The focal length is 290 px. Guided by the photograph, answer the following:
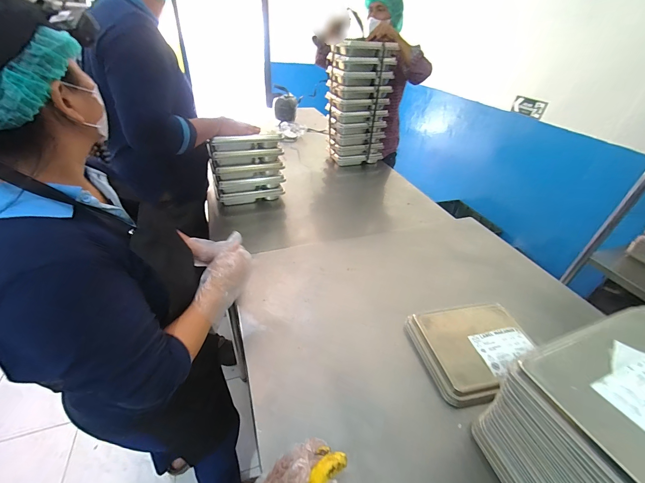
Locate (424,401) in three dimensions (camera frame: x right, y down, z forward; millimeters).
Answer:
(216, 342, 612)

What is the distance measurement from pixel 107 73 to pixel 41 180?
0.576 meters

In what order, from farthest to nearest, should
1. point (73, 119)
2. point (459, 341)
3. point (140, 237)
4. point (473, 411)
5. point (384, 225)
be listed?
point (384, 225)
point (459, 341)
point (473, 411)
point (140, 237)
point (73, 119)

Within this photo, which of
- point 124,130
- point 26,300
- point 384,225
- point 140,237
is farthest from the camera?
point 384,225

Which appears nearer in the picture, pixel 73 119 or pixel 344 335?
pixel 73 119

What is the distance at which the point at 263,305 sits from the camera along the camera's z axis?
788mm

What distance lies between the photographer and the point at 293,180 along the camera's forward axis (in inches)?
91.17

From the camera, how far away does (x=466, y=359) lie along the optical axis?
673 millimetres

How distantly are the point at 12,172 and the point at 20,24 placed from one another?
0.626ft

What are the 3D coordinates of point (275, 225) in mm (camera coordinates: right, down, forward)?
(-225, -77, 1374)

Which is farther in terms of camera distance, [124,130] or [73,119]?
[124,130]

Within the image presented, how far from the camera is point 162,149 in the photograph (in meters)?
0.984

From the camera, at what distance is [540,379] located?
0.401m

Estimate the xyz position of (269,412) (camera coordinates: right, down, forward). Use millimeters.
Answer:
(-108, 347, 583)

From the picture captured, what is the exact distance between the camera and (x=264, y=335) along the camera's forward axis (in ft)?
2.298

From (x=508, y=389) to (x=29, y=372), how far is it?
676 millimetres

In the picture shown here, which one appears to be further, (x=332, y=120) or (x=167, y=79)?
(x=332, y=120)

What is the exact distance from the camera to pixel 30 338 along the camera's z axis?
1.188 feet

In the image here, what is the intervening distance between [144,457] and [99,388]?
1.114 metres

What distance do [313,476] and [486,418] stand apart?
333 mm

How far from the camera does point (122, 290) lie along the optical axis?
42.9cm

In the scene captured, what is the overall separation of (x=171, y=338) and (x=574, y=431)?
1.944ft

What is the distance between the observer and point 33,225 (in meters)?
0.354
